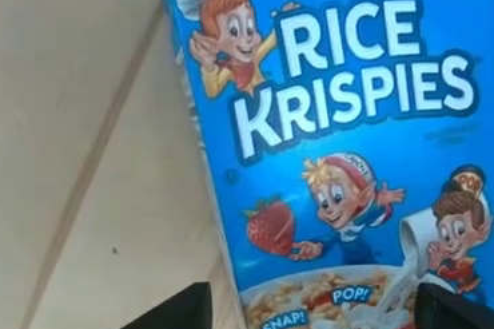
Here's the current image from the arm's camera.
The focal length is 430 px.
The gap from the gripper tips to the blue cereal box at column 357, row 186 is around 3 centimeters.
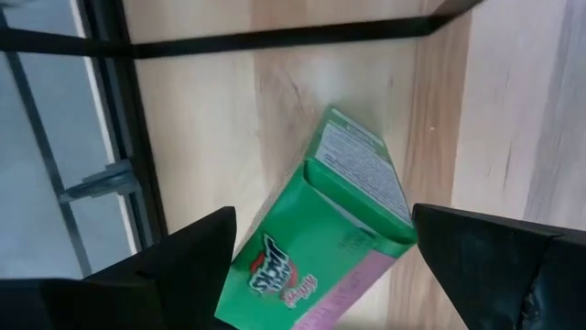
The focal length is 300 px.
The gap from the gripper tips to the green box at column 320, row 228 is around 2 centimeters.
